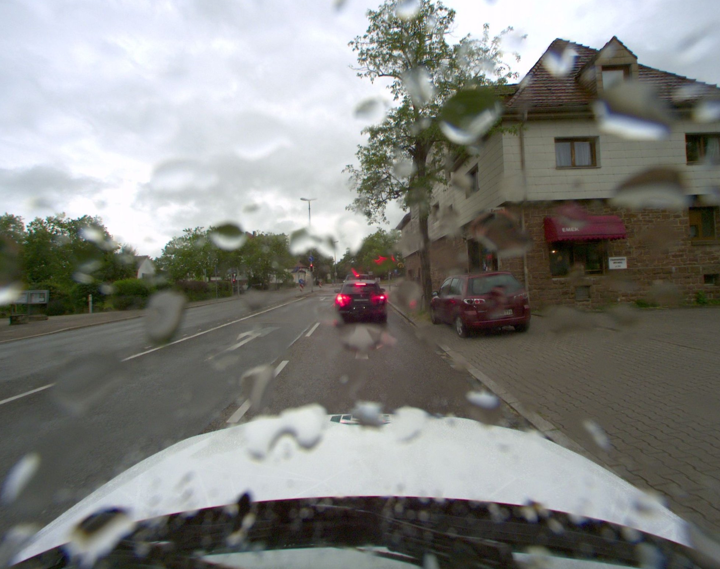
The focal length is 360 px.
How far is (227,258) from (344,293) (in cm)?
5514

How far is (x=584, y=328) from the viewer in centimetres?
827

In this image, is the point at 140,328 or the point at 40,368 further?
the point at 140,328

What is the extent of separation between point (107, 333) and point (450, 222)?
1596 centimetres

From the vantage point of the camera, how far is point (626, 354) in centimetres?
590

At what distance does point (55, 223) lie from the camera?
2167 inches

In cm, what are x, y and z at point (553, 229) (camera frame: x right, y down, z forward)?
(646, -183, 1209)

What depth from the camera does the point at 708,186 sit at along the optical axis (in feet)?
41.2

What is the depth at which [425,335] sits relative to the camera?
944cm

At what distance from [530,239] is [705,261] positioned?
20.6 ft

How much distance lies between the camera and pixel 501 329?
860 cm

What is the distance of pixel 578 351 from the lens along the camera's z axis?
6.39 meters

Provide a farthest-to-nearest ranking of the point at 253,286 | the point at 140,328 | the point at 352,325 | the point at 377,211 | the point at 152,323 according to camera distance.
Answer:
the point at 253,286 > the point at 377,211 > the point at 152,323 > the point at 140,328 > the point at 352,325

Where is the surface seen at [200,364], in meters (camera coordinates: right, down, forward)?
(-2.97, 1.45, 6.61)

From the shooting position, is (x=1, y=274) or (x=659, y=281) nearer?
(x=659, y=281)

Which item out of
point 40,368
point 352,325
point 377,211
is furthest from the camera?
point 377,211

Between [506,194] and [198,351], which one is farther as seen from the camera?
[506,194]

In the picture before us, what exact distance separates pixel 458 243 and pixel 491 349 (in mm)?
11347

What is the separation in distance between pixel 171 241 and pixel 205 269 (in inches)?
645

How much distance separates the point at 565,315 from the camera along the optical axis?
10707mm

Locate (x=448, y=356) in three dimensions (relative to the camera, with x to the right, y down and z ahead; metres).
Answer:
(1.70, 1.38, 7.02)

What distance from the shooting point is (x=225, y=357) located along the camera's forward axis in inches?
282

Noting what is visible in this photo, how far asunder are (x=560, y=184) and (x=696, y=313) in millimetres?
5343
